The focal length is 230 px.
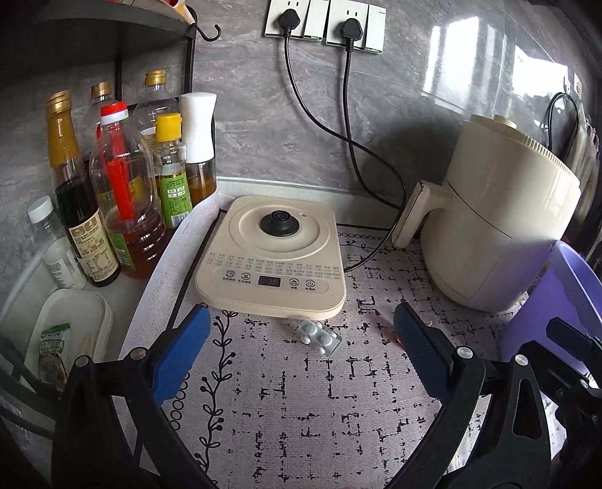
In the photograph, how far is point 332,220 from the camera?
36.5cm

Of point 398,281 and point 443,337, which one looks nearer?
point 443,337

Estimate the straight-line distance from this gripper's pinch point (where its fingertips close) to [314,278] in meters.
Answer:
0.133

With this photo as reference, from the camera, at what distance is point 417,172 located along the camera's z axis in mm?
378

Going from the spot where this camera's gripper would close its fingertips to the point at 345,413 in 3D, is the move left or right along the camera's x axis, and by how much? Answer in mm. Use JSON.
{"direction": "right", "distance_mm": 42}

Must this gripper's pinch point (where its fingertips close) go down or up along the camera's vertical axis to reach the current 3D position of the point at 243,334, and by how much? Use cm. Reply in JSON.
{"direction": "down", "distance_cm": 6.3}

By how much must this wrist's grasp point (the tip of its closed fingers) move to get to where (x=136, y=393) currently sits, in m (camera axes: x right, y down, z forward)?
(-0.049, 0.011, -0.085)

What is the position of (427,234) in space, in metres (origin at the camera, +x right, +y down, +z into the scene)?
(0.212, -0.010, 0.344)

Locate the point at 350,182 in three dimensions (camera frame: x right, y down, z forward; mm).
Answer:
(90, -104, 398)

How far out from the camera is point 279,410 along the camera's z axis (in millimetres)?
165

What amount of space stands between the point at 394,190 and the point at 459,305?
23.7 cm

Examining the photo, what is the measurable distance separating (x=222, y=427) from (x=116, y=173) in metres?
0.259

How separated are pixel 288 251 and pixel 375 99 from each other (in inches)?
10.78

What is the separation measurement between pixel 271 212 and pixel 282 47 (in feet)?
0.877

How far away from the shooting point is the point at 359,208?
40.9 cm

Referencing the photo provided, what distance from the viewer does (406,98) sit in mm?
298

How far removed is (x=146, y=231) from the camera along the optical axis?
230 mm

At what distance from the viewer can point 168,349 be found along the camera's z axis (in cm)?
7.1

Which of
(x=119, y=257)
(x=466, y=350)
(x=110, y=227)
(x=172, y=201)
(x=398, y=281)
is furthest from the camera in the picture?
(x=398, y=281)

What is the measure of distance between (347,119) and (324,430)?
397mm

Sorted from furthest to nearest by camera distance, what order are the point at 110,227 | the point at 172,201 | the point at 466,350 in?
the point at 172,201 → the point at 110,227 → the point at 466,350

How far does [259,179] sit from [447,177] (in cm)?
32.0

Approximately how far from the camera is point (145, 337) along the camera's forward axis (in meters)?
0.182

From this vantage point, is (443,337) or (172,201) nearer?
(443,337)

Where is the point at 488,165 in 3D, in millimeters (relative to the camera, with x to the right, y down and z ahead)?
(226, -91, 198)

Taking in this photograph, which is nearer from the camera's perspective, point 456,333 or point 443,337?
point 443,337

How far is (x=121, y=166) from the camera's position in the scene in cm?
17.3
